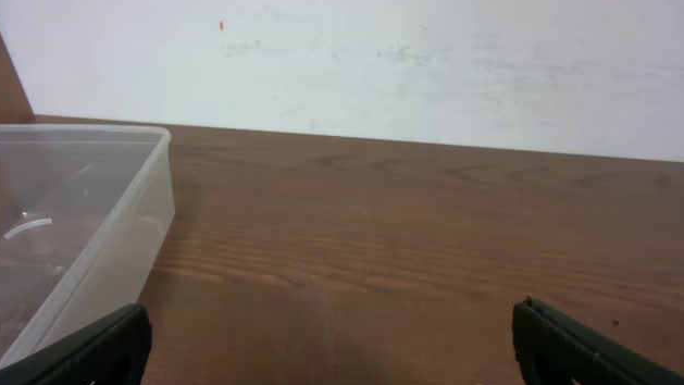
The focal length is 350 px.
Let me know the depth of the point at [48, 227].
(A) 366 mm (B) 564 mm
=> (A) 366 mm
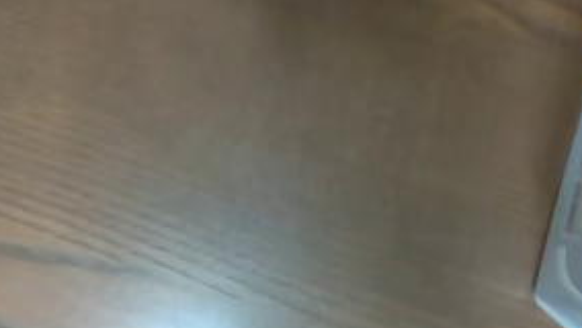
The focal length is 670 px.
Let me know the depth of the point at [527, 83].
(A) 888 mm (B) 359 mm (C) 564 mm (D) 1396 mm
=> (B) 359 mm
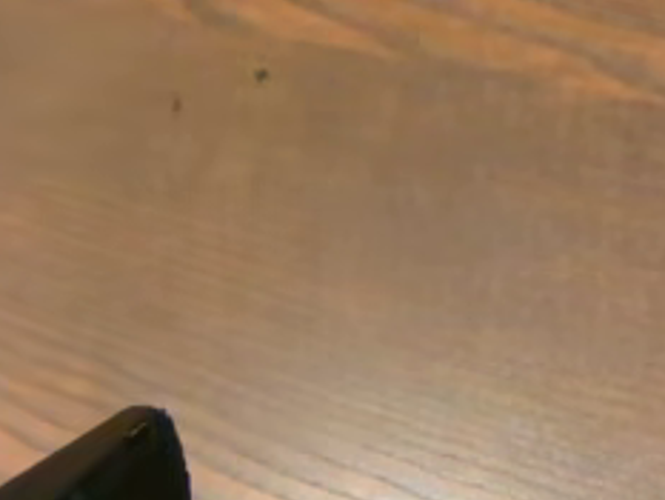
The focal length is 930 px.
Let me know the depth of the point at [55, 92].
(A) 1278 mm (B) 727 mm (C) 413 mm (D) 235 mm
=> (C) 413 mm
